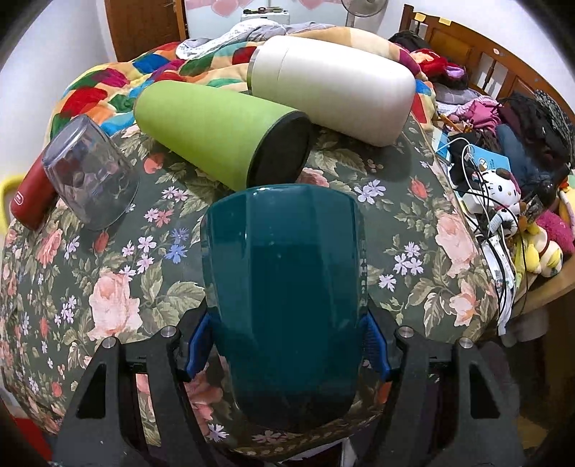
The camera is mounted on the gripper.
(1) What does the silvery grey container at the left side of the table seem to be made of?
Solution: metal
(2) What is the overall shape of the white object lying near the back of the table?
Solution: roughly cylindrical
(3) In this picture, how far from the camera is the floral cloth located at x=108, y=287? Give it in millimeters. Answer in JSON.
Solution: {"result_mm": 119}
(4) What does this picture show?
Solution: A gripper with black fingers is at a dark teal faceted object above a flower-patterned table covering, with several cylindrical containers and a colourful patterned fabric behind it.
